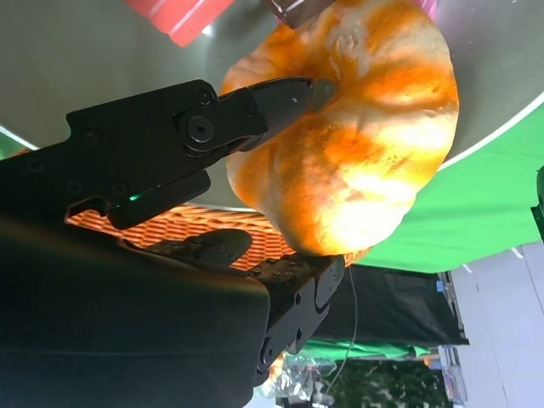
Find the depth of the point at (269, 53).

approx. 12.8 centimeters

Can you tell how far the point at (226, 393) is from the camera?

approx. 7.0 centimeters

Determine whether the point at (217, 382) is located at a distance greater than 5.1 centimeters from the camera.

yep

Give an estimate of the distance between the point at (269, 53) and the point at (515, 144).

approx. 25.3 centimeters

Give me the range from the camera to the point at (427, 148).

approx. 11.3 centimeters

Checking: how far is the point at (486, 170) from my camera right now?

approx. 31.0 centimeters

